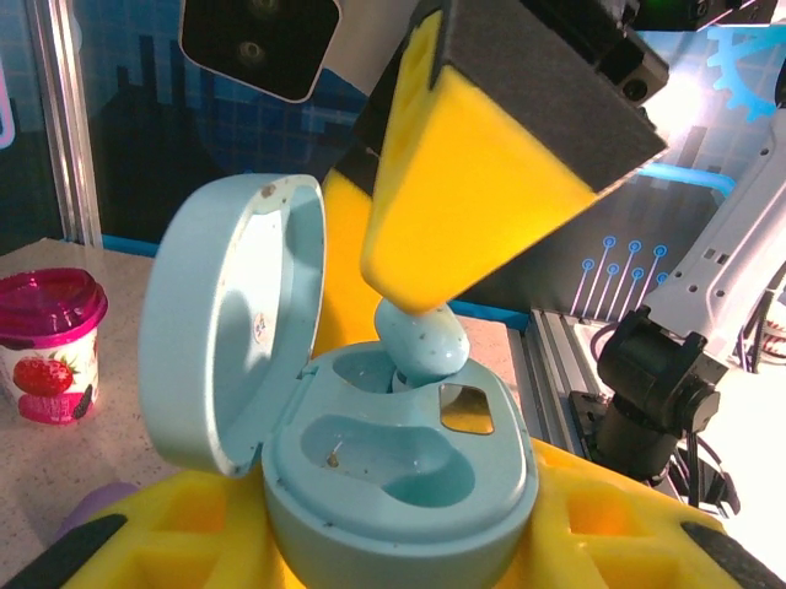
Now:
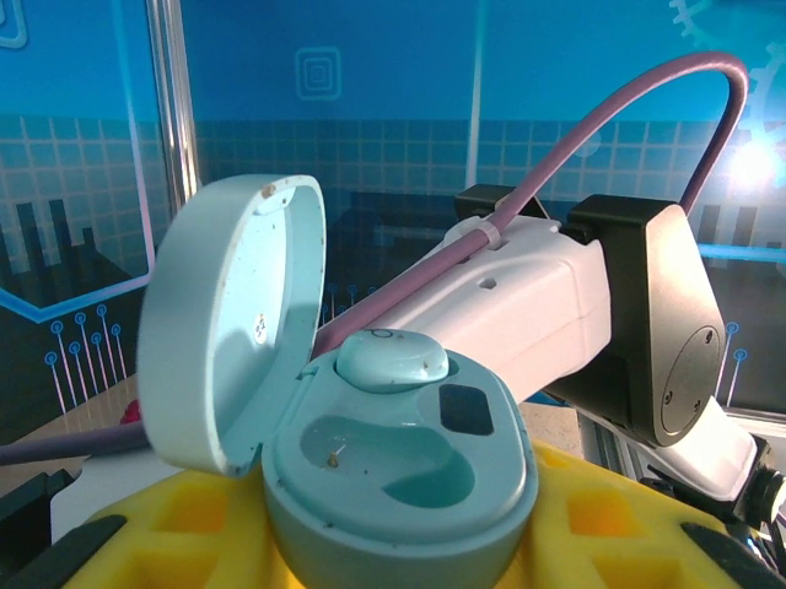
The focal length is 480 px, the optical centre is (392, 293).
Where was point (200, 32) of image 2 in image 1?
out of view
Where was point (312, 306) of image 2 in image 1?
moved
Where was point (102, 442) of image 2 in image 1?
moved
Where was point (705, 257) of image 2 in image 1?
[649, 175]
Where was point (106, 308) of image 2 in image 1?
out of view
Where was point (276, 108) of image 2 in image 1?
out of view
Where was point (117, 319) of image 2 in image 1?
out of view
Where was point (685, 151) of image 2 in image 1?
hidden
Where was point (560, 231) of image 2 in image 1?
moved
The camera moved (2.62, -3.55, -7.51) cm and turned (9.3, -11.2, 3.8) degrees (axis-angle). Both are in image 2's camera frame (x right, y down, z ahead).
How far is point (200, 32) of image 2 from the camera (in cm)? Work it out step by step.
Match in image 1: out of view, so can't triangulate
Depth by eye ~ 76.9 cm
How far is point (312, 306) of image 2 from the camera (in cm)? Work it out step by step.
Match in image 1: it moved, so can't triangulate
Depth by eye ~ 10.3 cm
